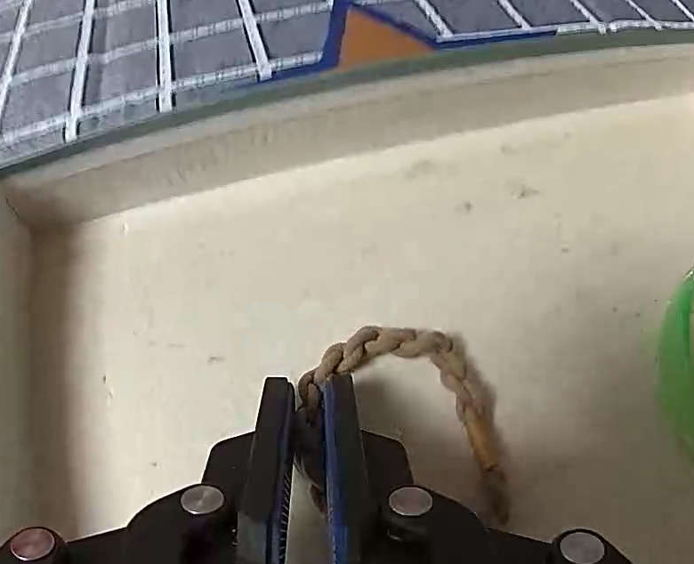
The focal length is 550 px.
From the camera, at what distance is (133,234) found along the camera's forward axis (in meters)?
0.16

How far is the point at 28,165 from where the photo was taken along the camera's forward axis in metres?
0.14

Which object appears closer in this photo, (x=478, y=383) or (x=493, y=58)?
(x=478, y=383)

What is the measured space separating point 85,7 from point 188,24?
6.7cm

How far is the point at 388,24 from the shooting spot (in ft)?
0.71

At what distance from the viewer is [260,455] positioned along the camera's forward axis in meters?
0.09

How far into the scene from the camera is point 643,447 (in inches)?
4.86

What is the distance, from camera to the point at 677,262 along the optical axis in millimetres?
152

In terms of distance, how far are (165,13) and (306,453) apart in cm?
21.1

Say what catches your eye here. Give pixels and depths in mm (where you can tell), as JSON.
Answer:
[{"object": "shallow cream tray", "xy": [483, 213], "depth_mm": 161}, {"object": "braided tan rope bracelet", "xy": [461, 366]}]

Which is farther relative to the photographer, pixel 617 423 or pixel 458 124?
pixel 458 124

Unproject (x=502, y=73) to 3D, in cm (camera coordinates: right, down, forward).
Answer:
(5.0, -6.5, 16.1)

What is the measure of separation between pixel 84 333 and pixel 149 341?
0.068 ft

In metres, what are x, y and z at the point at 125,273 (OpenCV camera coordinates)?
(-0.065, -0.002, 0.151)

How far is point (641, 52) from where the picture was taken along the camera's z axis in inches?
6.58

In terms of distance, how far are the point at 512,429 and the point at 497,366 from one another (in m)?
0.02

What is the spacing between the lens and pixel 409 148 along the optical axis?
0.570 feet

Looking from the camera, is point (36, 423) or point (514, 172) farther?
point (514, 172)
